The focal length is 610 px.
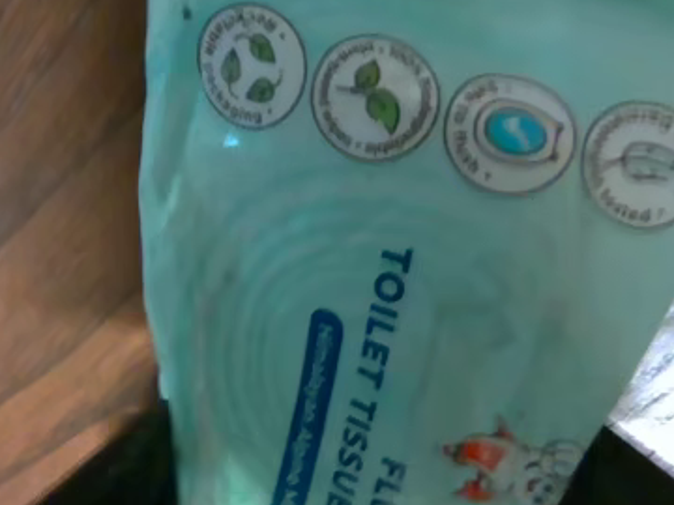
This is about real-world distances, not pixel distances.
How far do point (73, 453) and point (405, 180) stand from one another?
105 millimetres

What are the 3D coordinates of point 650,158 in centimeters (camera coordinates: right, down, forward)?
(3.7, -1.1, 7.1)

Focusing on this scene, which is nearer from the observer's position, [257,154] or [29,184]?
[257,154]

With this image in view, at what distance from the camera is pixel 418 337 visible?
75mm

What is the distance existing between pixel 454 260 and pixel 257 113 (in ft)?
0.099

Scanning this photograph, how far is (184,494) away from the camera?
0.086m

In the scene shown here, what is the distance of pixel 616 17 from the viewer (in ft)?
0.227

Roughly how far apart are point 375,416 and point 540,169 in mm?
36

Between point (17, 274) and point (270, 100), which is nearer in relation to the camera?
point (270, 100)

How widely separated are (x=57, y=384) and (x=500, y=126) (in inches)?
4.24

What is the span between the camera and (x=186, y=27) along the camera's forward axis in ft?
0.247

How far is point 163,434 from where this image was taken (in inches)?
3.49

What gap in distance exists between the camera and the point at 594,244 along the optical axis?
7.3 centimetres

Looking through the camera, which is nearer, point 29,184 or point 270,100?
point 270,100

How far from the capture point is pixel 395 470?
0.078 metres

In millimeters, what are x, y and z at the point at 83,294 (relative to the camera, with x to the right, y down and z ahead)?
(-50, 8, 121)

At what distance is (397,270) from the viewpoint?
0.074 m

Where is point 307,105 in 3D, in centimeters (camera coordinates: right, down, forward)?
(-0.3, -1.8, 7.3)

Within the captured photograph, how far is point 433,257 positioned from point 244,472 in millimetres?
38

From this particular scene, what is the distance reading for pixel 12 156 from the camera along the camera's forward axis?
115 mm
